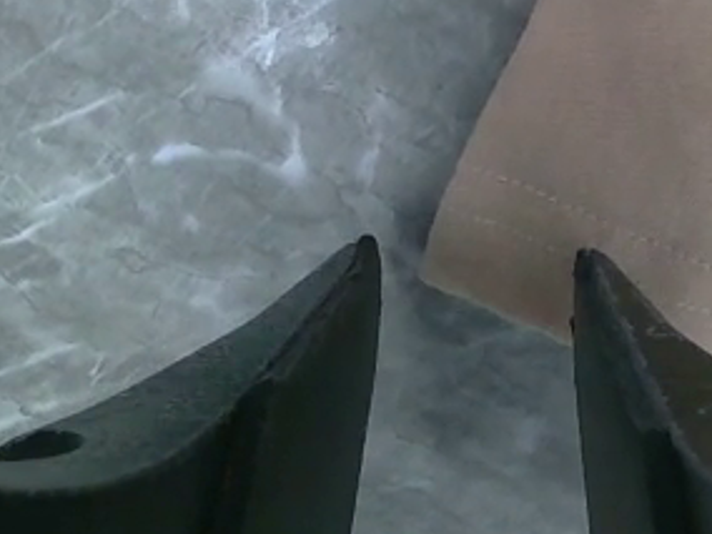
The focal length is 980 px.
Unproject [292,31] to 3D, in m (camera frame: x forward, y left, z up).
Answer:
(0.149, 0.010, 0.036)

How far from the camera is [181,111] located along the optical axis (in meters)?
0.16

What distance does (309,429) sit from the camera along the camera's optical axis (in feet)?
0.35

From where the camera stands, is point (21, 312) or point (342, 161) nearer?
point (342, 161)

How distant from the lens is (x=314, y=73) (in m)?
0.15

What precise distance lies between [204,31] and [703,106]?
3.05 inches

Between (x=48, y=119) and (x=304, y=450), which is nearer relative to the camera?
(x=304, y=450)

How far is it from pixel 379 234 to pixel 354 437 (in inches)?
1.61

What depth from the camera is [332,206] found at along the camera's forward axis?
6.38 inches

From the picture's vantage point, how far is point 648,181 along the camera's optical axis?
152mm

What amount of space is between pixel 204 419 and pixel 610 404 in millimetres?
38

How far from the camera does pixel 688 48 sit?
140mm

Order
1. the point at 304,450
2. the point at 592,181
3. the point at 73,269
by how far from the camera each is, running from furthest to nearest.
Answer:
the point at 73,269
the point at 592,181
the point at 304,450

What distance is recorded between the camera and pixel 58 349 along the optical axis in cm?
18.3

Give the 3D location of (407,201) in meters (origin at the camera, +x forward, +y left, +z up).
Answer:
(0.160, -0.008, 0.011)

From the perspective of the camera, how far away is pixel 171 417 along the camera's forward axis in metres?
0.09

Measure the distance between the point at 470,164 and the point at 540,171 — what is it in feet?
0.04

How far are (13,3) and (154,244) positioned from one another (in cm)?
4.4

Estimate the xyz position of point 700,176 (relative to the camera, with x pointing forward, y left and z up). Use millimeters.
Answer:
(150, -55, 14)

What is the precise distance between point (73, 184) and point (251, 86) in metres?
0.04

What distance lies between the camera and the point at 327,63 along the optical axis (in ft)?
0.49

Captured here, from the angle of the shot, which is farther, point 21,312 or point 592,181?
point 21,312

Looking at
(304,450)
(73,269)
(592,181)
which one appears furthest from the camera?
(73,269)
